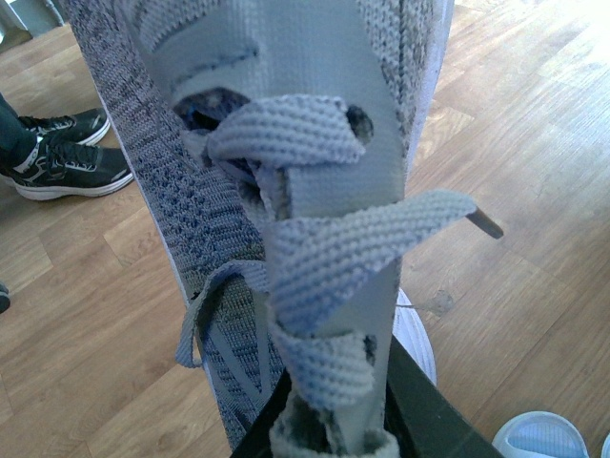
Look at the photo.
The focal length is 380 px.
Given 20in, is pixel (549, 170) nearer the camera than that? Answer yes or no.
no

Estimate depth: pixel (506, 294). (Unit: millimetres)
Estimated at 578mm.

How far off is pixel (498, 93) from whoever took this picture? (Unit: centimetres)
I'd estimate 83.5cm.

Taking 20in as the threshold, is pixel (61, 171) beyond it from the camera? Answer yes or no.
yes

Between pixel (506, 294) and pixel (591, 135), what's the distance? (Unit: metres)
Just about 0.418m.

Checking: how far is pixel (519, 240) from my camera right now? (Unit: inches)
Depth: 24.7in.

